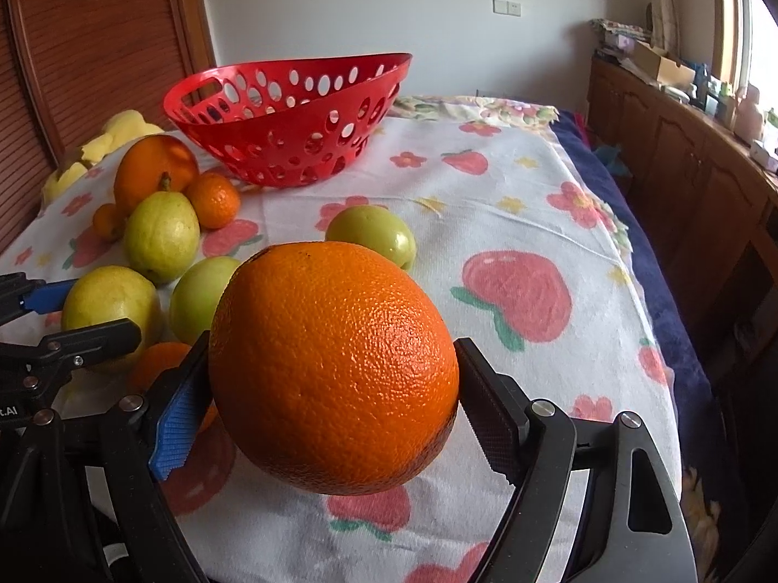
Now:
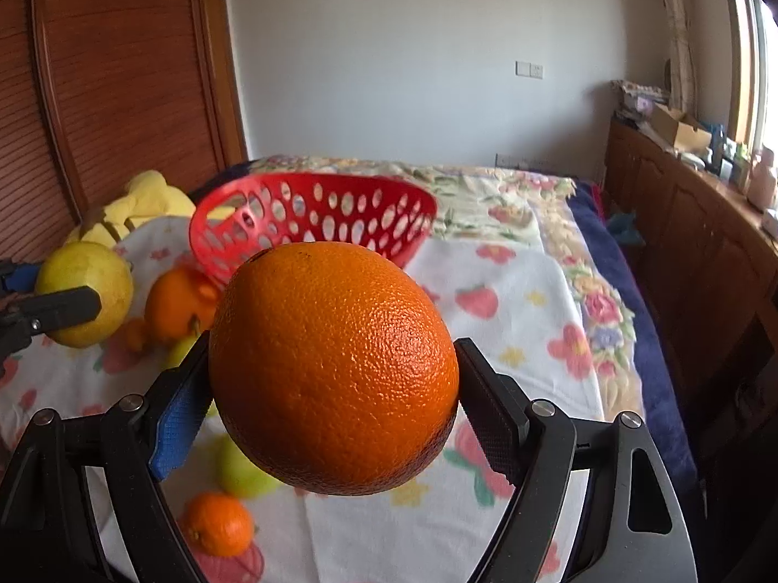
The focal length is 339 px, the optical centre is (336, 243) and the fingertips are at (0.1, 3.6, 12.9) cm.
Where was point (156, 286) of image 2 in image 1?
[125, 158]
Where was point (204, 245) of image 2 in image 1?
[176, 115]
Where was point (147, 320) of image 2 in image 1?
[117, 199]
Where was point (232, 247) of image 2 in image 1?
[207, 125]
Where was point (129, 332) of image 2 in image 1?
[99, 220]
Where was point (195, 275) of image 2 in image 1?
[168, 139]
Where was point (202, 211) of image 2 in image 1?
[176, 93]
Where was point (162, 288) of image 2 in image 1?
[131, 156]
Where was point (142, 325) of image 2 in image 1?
[112, 210]
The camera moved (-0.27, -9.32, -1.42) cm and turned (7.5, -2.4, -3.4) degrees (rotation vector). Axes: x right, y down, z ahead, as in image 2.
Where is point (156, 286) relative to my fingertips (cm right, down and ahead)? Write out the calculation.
Same point in image 1: (125, 158)
Lens distortion: too large to triangulate
Depth ~ 27.4 cm
Right of the camera ~ -16.2 cm
Down from the camera ~ 3.9 cm
Offset = (right, down, depth) - fingertips = (-16.2, 3.9, 27.4) - (0.1, 3.6, 12.9) = (-16.3, 0.3, 14.5) cm
Between the fingers? no
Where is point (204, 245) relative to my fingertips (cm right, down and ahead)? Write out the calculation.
Same point in image 1: (176, 115)
Lens distortion: too large to triangulate
Depth ~ 31.0 cm
Right of the camera ~ -12.8 cm
Down from the camera ~ 0.2 cm
Offset = (right, down, depth) - fingertips = (-12.8, 0.2, 31.0) - (0.1, 3.6, 12.9) = (-12.9, -3.4, 18.1) cm
Between the fingers? no
